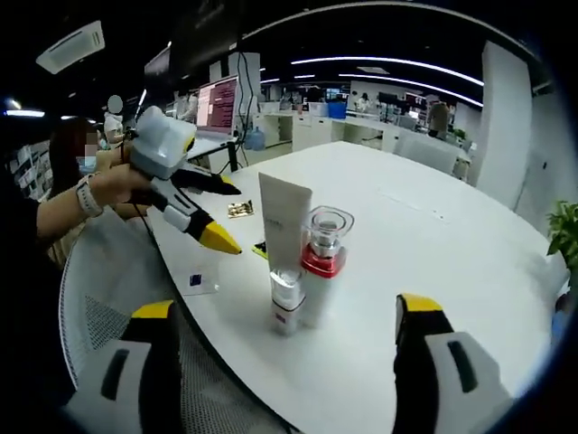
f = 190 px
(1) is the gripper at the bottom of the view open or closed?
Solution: wide open
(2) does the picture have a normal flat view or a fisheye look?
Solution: fisheye, with dark curved edges
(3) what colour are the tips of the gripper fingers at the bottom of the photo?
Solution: the tips are yellow.
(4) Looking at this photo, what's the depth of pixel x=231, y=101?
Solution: 543 millimetres
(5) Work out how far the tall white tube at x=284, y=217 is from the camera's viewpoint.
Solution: 174 millimetres
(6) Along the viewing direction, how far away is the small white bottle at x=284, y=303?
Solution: 165 millimetres
